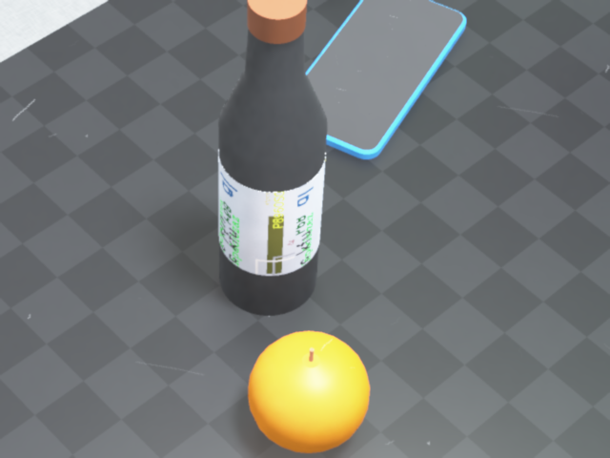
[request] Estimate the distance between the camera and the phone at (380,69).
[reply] 111.1 cm
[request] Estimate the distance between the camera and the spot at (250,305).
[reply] 98.3 cm
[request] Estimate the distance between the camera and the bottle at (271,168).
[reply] 88.3 cm
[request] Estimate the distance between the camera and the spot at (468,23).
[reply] 115.4 cm
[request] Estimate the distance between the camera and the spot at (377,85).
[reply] 110.1 cm
